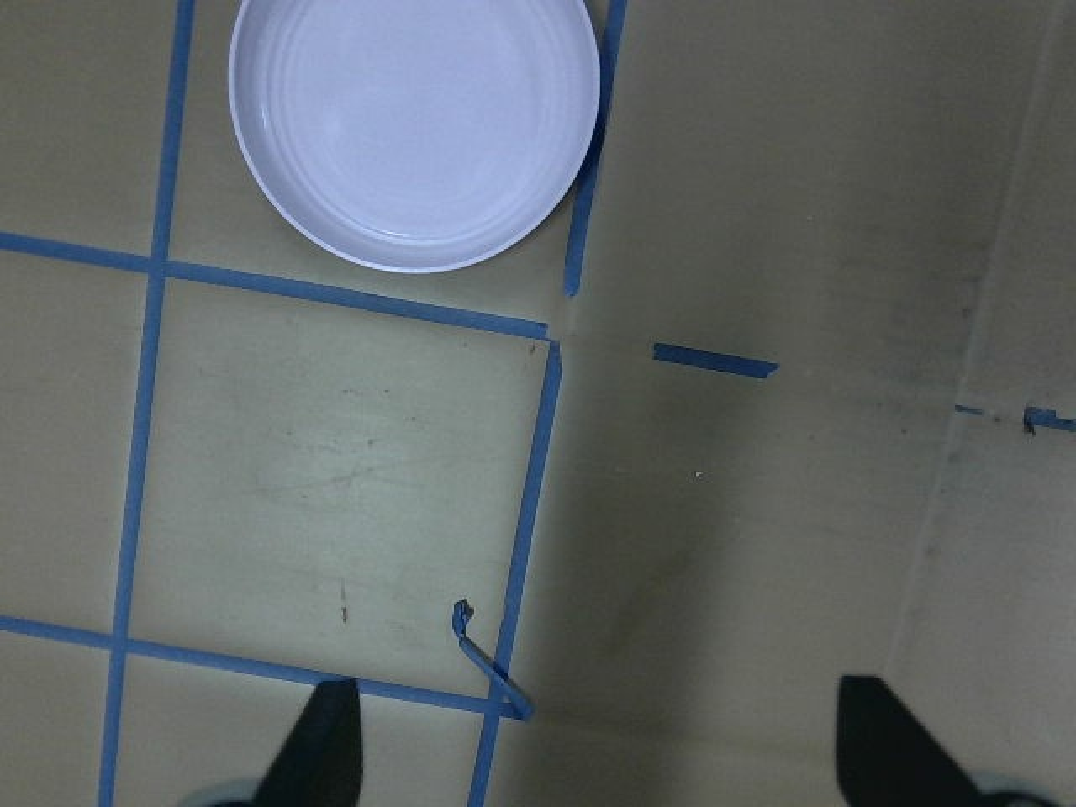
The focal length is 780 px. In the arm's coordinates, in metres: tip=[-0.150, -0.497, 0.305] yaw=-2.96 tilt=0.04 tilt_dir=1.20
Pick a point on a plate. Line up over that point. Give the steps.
Plate: pixel (416, 133)
Spot straight below the gripper: (573, 431)
Offset right in the picture ~ -0.088 m
Offset up in the picture ~ 0.173 m
Picture right, in the arm's axes = (cos(yaw), sin(yaw)) = (cos(-2.96), sin(-2.96)) = (-0.984, -0.181)
Picture up, in the arm's axes = (-sin(yaw), cos(yaw)) = (0.181, -0.984)
Move = offset right * picture right + offset up * picture up = -0.088 * (-0.984, -0.181) + 0.173 * (0.181, -0.984) = (0.118, -0.154) m
Goal = tip + move = (-0.150, -0.497) + (0.118, -0.154) = (-0.032, -0.651) m
Length of the move = sqrt(0.118**2 + (-0.154)**2) = 0.194 m
Lined up before moving (within 0.02 m)? 0.194 >= 0.02, so no
